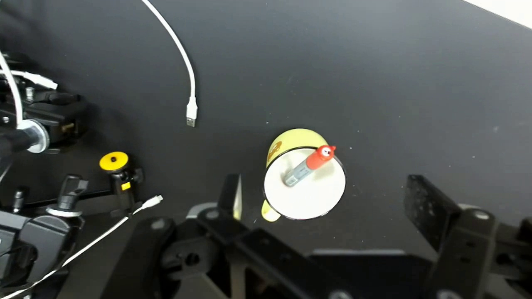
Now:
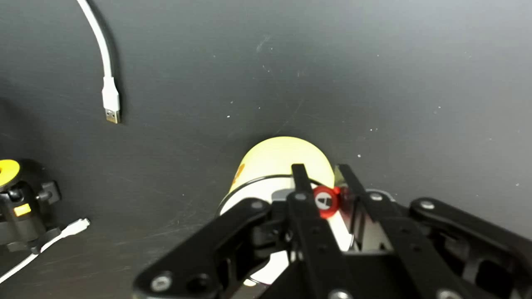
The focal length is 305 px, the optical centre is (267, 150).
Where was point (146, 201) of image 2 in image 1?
[205, 181]
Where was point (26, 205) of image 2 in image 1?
[128, 183]
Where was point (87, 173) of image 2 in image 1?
[166, 162]
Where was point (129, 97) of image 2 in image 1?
[202, 110]
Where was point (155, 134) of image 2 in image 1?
[217, 135]
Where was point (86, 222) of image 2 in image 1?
[160, 198]
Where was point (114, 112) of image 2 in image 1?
[193, 119]
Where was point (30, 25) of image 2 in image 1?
[144, 64]
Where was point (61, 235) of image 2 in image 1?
[142, 207]
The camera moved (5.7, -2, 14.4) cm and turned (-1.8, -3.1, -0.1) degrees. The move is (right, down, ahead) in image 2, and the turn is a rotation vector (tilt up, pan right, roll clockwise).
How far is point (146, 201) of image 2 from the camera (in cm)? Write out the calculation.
In image 1: (205, 181)
Lens distortion: small
Without the rotation = (205, 181) rotated by (1.8, 3.1, 0.1) degrees = (222, 171)
Parallax in x = 222 − 146 = 76 px
Pixels from centre = 222 − 267 = -45 px
Depth = (focal length × move right − pixels from centre × move ahead) ÷ parallax = (305 × 5.7 − (-45) × 14.4) ÷ 76 = (1738.5 − (-648)) ÷ 76 = 2386.5 ÷ 76 = 31.4 cm
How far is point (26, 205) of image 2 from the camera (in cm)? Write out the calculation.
In image 1: (128, 183)
Lens distortion: small
Without the rotation = (128, 183) rotated by (1.8, 3.1, 0.1) degrees = (148, 172)
Parallax in x = 148 − 26 = 122 px
Pixels from centre = 148 − 267 = -119 px
Depth = (focal length × move right − pixels from centre × move ahead) ÷ parallax = (305 × 5.7 − (-119) × 14.4) ÷ 122 = (1738.5 − (-1713.6)) ÷ 122 = 3452.1 ÷ 122 = 28.3 cm
